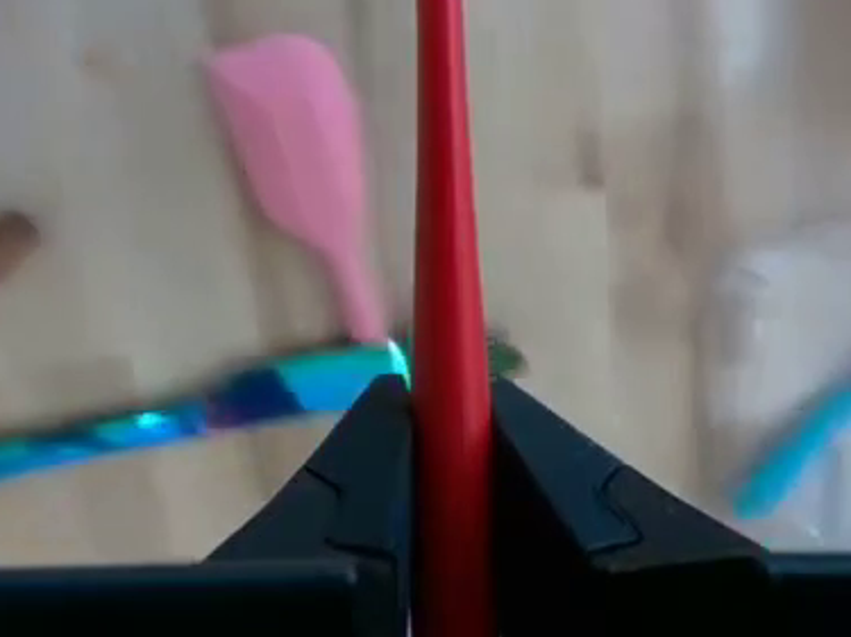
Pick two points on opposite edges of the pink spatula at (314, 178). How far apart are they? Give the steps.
Physical size ≈ 10.3 cm
Edge pixels: (265, 38), (372, 342)
Apparent size = √((372 - 265)² + (342 - 38)²) = 322 px
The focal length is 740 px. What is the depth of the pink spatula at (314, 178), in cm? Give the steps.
Distance from the camera = focal length × physical size / apparent size = 740 × 10.3 / 322 = 23.7 cm
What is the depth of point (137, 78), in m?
0.219
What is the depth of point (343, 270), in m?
0.245
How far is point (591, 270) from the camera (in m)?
0.277
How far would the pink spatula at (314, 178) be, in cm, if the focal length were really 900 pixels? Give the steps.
Distance from the camera = focal length × physical size / apparent size = 900 × 10.3 / 322 = 28.8 cm
